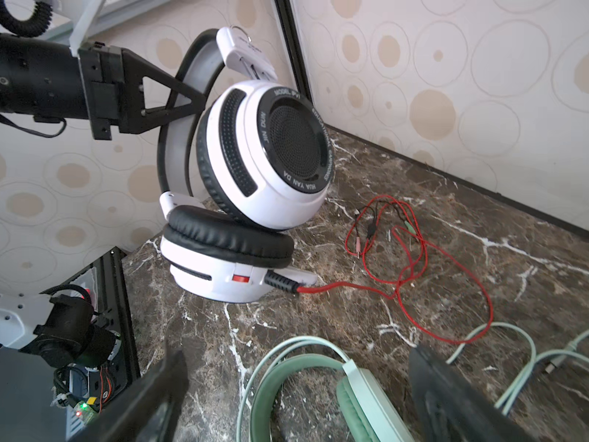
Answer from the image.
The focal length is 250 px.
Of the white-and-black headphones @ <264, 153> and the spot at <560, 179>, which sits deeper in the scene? spot at <560, 179>
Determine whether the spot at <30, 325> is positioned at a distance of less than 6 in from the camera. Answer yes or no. No.
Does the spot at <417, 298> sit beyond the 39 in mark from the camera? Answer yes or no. No.
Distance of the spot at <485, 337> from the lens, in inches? 13.5
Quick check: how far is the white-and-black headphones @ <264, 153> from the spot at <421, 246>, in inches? 15.8
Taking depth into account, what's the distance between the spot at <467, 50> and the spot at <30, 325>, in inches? 31.6
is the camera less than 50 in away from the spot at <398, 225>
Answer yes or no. Yes.
